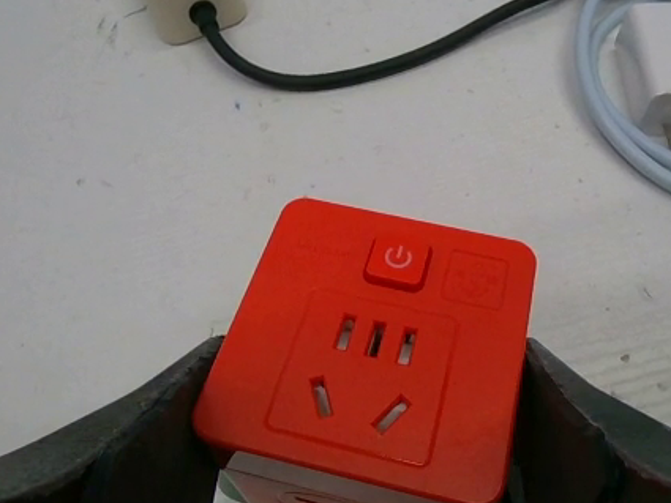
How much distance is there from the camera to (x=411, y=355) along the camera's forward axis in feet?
0.394

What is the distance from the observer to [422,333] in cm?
12.1

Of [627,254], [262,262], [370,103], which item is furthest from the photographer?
[370,103]

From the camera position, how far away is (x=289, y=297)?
0.129 meters

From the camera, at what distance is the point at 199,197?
0.273 metres

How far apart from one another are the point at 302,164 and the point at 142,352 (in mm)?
102

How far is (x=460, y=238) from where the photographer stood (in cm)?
13.1

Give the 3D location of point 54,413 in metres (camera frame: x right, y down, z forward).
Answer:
(-0.101, 0.059, 0.234)

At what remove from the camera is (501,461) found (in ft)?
0.358

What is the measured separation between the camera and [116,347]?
0.244 metres

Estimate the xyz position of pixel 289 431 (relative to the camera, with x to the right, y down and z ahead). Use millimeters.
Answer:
(-8, 33, 115)

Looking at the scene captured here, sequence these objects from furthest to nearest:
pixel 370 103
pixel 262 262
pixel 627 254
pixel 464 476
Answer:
pixel 370 103 → pixel 627 254 → pixel 262 262 → pixel 464 476

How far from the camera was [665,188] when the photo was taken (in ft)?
0.806

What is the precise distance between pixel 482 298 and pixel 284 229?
0.148 feet

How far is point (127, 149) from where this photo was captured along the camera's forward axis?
29.1cm

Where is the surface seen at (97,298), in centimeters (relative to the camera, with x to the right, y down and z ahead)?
(-9.4, 1.9, 25.5)

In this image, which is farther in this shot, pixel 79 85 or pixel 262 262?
pixel 79 85

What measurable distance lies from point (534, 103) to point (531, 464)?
0.637 ft

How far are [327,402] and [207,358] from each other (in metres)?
0.031

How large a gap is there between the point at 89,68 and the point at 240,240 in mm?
133

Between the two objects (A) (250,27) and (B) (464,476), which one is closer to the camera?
(B) (464,476)

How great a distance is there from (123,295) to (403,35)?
18.1cm
